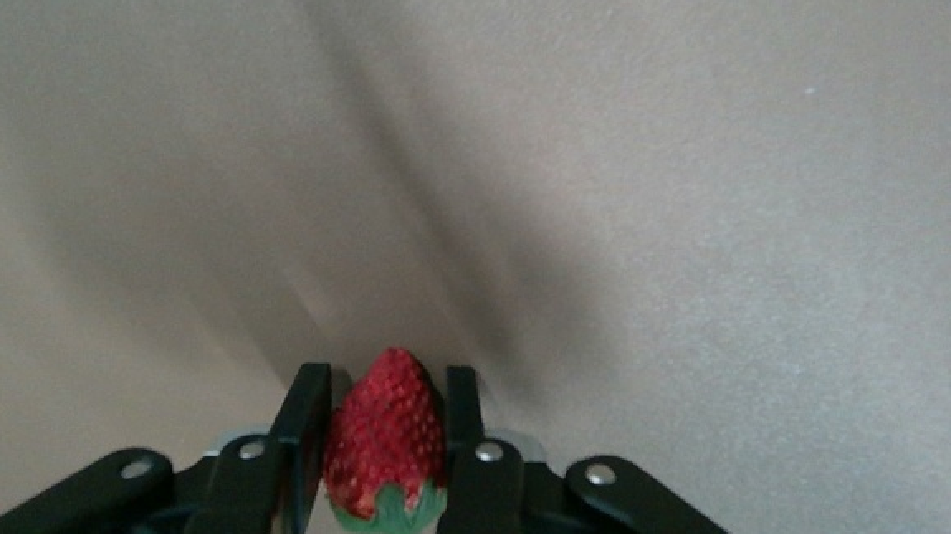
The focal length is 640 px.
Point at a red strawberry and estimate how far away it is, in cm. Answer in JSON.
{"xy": [382, 460], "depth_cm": 13.2}
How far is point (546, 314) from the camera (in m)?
0.15
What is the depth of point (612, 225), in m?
0.14
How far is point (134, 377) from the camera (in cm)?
17.0
